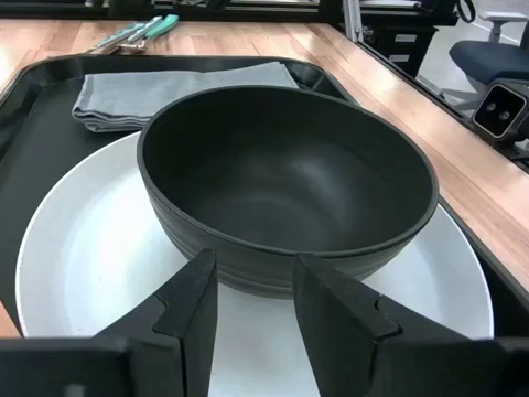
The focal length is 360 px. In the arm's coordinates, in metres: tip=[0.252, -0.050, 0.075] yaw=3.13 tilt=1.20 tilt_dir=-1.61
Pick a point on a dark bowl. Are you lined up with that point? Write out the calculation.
Dark bowl: pixel (287, 181)
Going straight down, the gripper lands at: (233, 385)
Offset right in the picture ≈ 0.038 m
Offset up in the picture ≈ 0.125 m
Picture right, in the arm's axes = (cos(yaw), sin(yaw)) = (cos(3.13), sin(3.13)) = (-1.000, 0.012)
Picture up, in the arm's axes = (-sin(yaw), cos(yaw)) = (-0.012, -1.000)
Move = offset right × picture right + offset up × picture up = 0.038 × (-1.000, 0.012) + 0.125 × (-0.012, -1.000) = (-0.040, -0.125) m
Target = tip + move = (0.252, -0.050) + (-0.040, -0.125) = (0.212, -0.175) m
Distance to move = √((-0.040)² + (-0.125)²) = 0.131 m
Lined up (within 0.02 m)? 0.131 ≥ 0.02, so no
